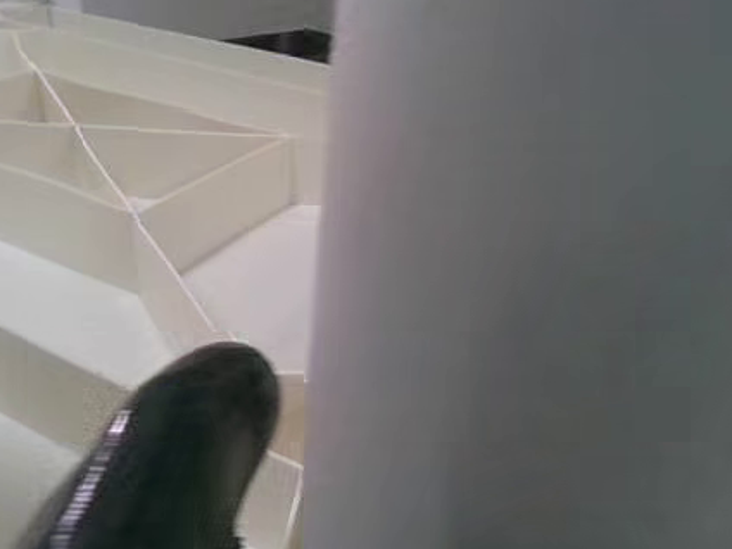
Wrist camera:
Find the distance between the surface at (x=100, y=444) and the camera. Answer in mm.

approx. 70 mm

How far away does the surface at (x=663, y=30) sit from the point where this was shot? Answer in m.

approx. 0.044 m

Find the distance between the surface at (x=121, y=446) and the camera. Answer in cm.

approx. 6.5 cm

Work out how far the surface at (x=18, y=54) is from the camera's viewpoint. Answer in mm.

approx. 461 mm

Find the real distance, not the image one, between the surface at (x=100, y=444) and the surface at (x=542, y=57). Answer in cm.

approx. 5.6 cm

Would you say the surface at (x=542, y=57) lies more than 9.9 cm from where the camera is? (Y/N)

N

